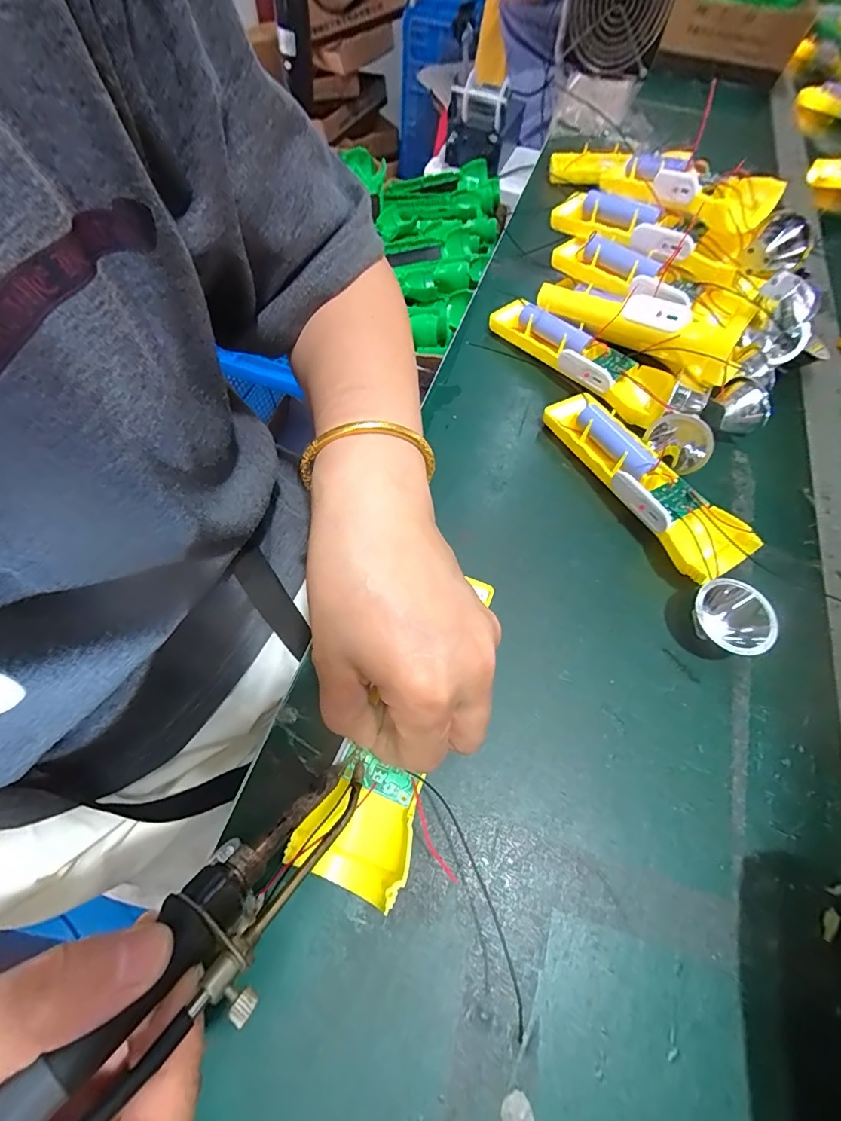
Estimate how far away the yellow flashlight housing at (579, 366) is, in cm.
36.7
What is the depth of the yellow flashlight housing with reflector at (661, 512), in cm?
30.1
